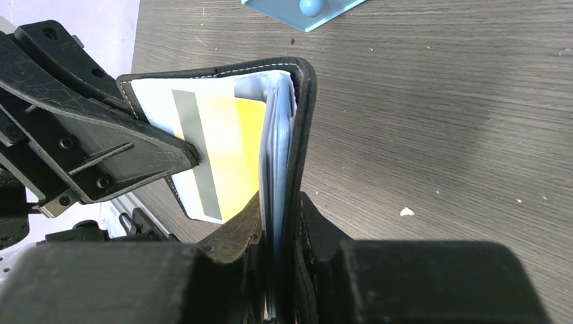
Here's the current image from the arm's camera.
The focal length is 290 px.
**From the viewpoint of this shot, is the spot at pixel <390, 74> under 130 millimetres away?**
no

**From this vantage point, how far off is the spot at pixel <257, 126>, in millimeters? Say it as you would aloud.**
one hundred thirty-five millimetres

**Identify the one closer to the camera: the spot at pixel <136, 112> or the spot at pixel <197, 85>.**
the spot at pixel <197, 85>

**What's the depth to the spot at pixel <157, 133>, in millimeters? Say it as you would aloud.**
one hundred fifty millimetres

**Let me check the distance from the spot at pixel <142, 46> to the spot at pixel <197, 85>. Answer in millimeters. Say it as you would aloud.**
five hundred five millimetres

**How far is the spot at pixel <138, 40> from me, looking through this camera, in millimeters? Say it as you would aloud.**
five hundred fifty-five millimetres

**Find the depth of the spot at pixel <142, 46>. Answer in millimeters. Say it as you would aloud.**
five hundred forty-two millimetres

